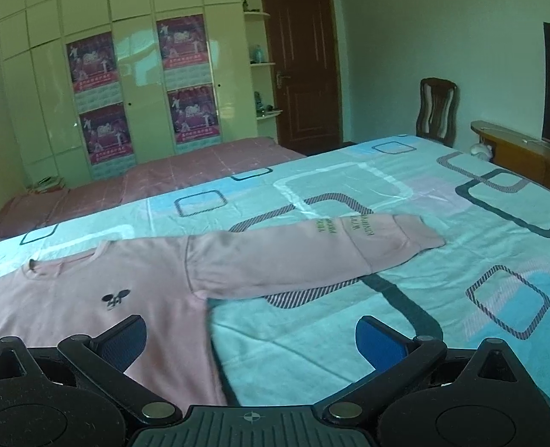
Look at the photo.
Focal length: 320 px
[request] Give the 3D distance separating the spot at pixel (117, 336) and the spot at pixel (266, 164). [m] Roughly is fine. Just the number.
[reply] 1.5
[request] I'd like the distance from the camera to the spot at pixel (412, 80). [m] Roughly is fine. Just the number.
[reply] 2.4
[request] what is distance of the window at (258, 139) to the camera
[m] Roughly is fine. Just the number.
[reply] Not found
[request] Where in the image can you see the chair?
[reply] (438, 111)
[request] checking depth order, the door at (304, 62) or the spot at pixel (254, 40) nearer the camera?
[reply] spot at pixel (254, 40)
